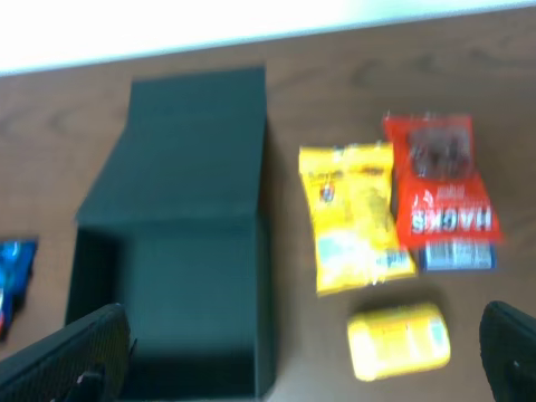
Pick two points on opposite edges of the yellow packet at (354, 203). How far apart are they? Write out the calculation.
Actual span: about 16.5 cm
Edge pixels: (346, 147), (367, 284)
Span in pixels = sqrt((367 - 346)^2 + (284 - 147)^2) = 139 px
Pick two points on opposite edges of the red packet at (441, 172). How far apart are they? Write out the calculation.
Actual span: about 15.5 cm
Edge pixels: (434, 116), (450, 241)
Span in pixels = sqrt((450 - 434)^2 + (241 - 116)^2) = 126 px
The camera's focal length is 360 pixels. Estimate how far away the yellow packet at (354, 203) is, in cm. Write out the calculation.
Distance from the camera = focal length * actual span / span in pixels = 360 * 16.5 / 139 = 42.7 cm
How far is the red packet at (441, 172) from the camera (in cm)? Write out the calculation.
Distance from the camera = focal length * actual span / span in pixels = 360 * 15.5 / 126 = 44.3 cm
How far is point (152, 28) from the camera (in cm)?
53.6
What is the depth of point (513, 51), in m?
0.491
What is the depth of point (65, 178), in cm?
49.4
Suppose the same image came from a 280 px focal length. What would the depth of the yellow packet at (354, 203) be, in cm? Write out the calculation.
Distance from the camera = focal length * actual span / span in pixels = 280 * 16.5 / 139 = 33.2 cm
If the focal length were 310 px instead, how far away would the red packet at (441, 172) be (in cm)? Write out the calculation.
Distance from the camera = focal length * actual span / span in pixels = 310 * 15.5 / 126 = 38.1 cm
